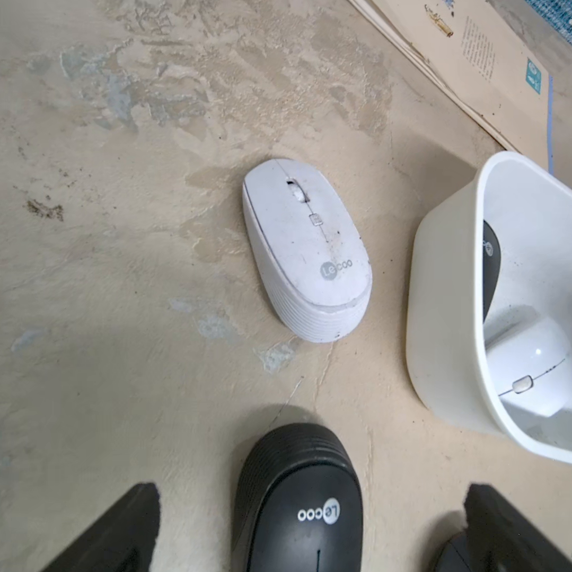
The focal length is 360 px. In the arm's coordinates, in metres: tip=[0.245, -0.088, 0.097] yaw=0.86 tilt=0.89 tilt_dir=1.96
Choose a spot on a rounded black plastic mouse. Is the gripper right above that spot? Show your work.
Rounded black plastic mouse: pixel (296, 564)
Going straight down, the gripper lands at: (229, 466)
Error right in the image ≈ 0.020 m
Error up in the image ≈ -0.031 m
Image right, in the arm's axes = (cos(yaw), sin(yaw)) = (cos(0.86), sin(0.86)) = (0.652, 0.758)
Image up, in the arm's axes = (-sin(yaw), cos(yaw)) = (-0.758, 0.652)
Move = error right · image right + error up · image up = 0.020 · (0.652, 0.758) + (-0.031) · (-0.758, 0.652) = (0.037, -0.005) m
Target = tip + move = (0.245, -0.088) + (0.037, -0.005) = (0.282, -0.093) m
Length of the move = √(0.037² + (-0.005)²) = 0.037 m
Lined up (within 0.02 m)? 0.037 ≥ 0.02, so no
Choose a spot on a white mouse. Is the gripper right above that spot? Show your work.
White mouse: pixel (532, 367)
Going straight down, the gripper lands at: (229, 466)
Error right in the image ≈ 0.197 m
Error up in the image ≈ 0.051 m
Image right, in the arm's axes = (cos(yaw), sin(yaw)) = (cos(0.86), sin(0.86)) = (0.652, 0.758)
Image up, in the arm's axes = (-sin(yaw), cos(yaw)) = (-0.758, 0.652)
Move = error right · image right + error up · image up = 0.197 · (0.652, 0.758) + 0.051 · (-0.758, 0.652) = (0.090, 0.183) m
Target = tip + move = (0.245, -0.088) + (0.090, 0.183) = (0.335, 0.095) m
Length of the move = √(0.090² + 0.183²) = 0.204 m
Lined up (within 0.02 m)? 0.204 ≥ 0.02, so no
